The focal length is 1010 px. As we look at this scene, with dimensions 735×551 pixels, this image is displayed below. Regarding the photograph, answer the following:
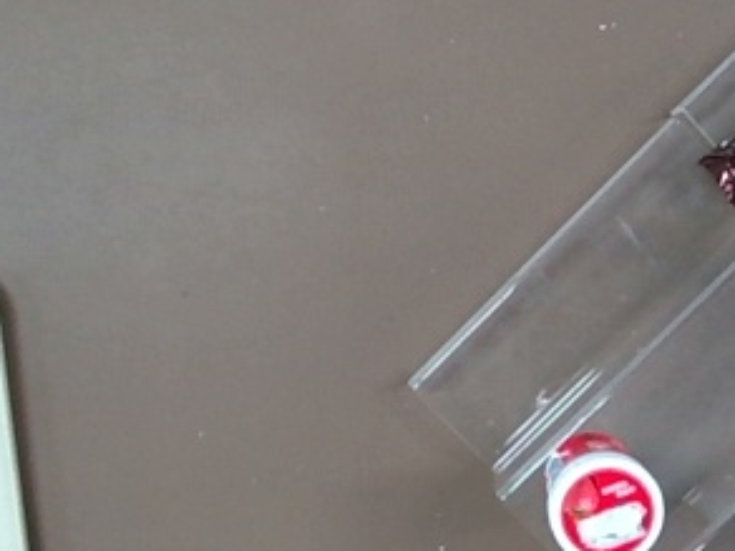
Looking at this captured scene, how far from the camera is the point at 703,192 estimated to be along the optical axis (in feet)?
1.897

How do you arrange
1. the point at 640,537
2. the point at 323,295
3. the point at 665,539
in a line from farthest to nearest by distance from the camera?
the point at 323,295
the point at 665,539
the point at 640,537

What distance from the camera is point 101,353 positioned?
63.5cm

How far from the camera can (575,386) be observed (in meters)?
0.592

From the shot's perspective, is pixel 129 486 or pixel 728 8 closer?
pixel 728 8

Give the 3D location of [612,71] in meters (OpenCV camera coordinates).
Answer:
(0.143, -0.119, 0.587)

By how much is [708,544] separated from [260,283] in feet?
1.016

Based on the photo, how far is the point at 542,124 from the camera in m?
0.594

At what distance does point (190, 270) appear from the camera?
626 millimetres

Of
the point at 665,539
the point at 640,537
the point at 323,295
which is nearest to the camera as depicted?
the point at 640,537

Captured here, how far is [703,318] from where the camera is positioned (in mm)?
580

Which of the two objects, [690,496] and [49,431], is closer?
[690,496]

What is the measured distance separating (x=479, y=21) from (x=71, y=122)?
24.6 cm

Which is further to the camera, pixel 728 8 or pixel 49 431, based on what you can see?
pixel 49 431

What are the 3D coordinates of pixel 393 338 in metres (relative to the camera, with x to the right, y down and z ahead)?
(0.016, 0.038, 0.609)

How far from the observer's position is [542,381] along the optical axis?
1.966 ft

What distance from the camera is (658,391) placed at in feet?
1.924

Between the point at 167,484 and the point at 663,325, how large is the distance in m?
0.320

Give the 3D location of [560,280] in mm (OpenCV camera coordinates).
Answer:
(115, 3, 593)

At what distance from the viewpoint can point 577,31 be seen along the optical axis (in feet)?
1.934

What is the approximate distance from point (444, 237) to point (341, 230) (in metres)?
0.062

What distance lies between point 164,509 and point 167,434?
0.157 feet

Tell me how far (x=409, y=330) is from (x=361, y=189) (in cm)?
8.8
